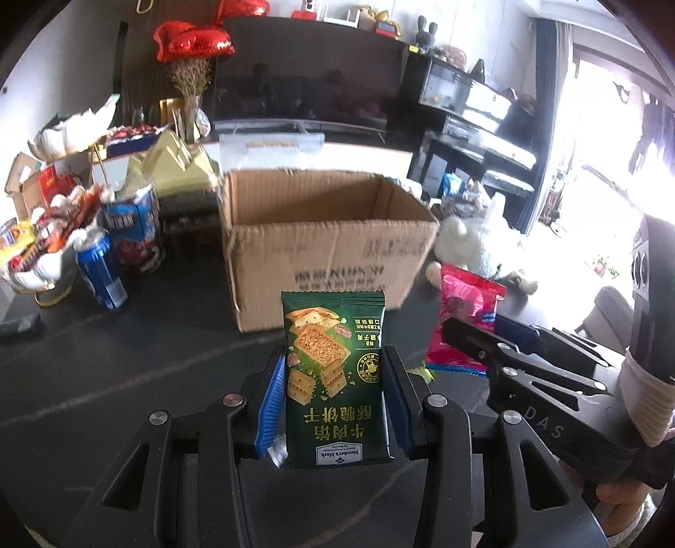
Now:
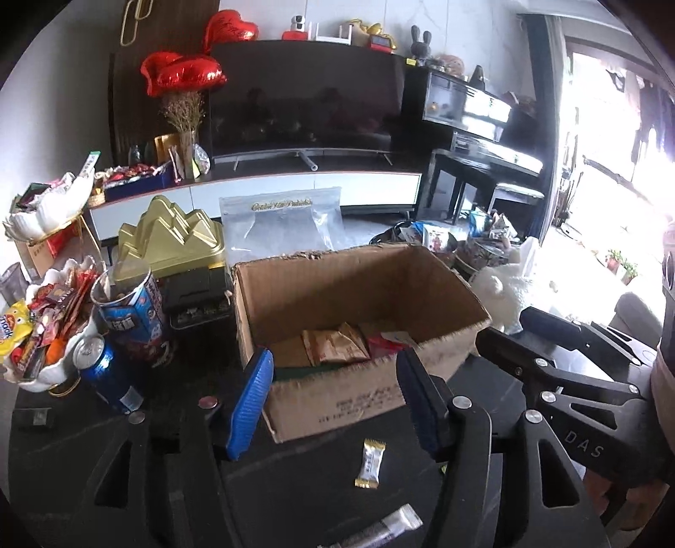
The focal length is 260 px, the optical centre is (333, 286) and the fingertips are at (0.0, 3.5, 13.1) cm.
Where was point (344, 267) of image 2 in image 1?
[317, 184]
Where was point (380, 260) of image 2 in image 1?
[349, 184]
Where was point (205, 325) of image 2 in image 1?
[194, 232]
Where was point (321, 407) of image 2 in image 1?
[281, 276]
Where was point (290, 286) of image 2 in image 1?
[270, 195]
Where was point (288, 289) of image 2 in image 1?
[268, 197]
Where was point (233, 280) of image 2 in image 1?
[224, 185]
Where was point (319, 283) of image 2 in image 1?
[295, 195]
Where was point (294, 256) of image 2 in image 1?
[276, 169]
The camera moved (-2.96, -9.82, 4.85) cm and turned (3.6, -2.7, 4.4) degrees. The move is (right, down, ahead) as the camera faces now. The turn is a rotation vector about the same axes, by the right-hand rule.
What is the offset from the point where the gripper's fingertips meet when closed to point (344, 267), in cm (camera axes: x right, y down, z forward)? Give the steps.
Match in image 1: (317, 184)
Lens distortion: too large to triangulate
Depth ≈ 31.1 cm
Right of the camera = (x − centre x) × depth / focal length = (344 − 333) × 31.1 / 260 = 1.3 cm
Down from the camera = (y − centre y) × depth / focal length = (267 − 286) × 31.1 / 260 = -2.3 cm
Offset = (right, down, depth) − fingertips = (1.3, -2.3, 31.1) − (0.0, 3.5, 13.1) = (1.3, -5.8, 18.0) cm
Would the fingertips close on that exact spot? no
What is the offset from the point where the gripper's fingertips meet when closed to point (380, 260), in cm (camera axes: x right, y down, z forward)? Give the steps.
Match in image 1: (349, 184)
Lens distortion: too large to triangulate
Depth ≈ 32.4 cm
Right of the camera = (x − centre x) × depth / focal length = (380 − 333) × 32.4 / 260 = 5.9 cm
Down from the camera = (y − centre y) × depth / focal length = (260 − 286) × 32.4 / 260 = -3.2 cm
Offset = (right, down, depth) − fingertips = (5.9, -3.2, 32.4) − (0.0, 3.5, 13.1) = (5.9, -6.7, 19.3) cm
Would the fingertips close on that exact spot? no
